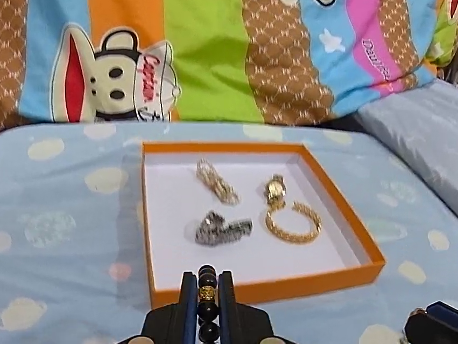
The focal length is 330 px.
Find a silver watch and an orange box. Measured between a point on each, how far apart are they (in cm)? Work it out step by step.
Silver watch: pixel (220, 229), depth ~ 30.7 cm
Orange box: pixel (320, 276), depth ~ 25.0 cm
Offset in the image plane ~ 8.5 cm
Depth offset = 30.7 - 25.0 = 5.7 cm
Straight-line distance = sqrt(offset in the image plane**2 + depth offset**2) = sqrt(8.5**2 + 5.7**2) = 10.2 cm
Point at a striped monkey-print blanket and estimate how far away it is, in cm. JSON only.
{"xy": [153, 7], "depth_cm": 49.4}
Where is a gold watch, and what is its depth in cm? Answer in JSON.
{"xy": [275, 190], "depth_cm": 36.6}
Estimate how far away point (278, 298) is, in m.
0.26
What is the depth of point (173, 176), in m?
0.38
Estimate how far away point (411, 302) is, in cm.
26.6
